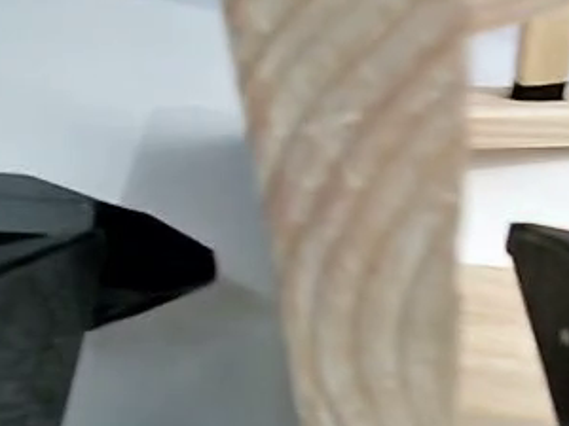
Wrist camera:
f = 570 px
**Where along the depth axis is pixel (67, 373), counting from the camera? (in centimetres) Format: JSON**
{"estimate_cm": 8.6}

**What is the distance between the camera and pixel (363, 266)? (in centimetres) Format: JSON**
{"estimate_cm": 8.4}

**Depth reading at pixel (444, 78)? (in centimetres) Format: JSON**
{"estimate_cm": 7.3}

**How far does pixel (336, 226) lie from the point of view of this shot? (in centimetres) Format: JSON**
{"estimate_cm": 8.2}

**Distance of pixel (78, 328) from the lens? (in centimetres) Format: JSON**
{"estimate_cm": 9.0}

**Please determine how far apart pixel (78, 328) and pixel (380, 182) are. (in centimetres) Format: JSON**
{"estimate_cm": 5.2}

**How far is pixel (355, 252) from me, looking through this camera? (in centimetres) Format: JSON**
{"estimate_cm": 8.3}

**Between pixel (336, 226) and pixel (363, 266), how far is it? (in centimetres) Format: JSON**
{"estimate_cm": 0.8}

